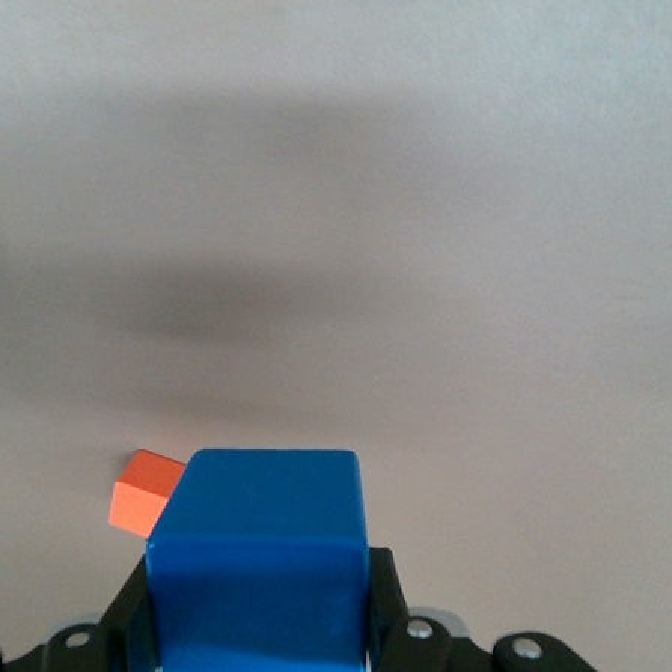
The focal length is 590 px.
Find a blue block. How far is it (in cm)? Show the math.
Location: (258, 556)
Edge pixels: (149, 582), (367, 585)
Apparent size = √((367 - 149)² + (585 - 582)²) = 218 px
True size ≈ 5.0 cm
Depth = focal length × true size / apparent size = 590 × 5.0 / 218 = 13.5 cm
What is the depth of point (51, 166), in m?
0.42
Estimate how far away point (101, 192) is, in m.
0.42
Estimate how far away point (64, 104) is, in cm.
39.7
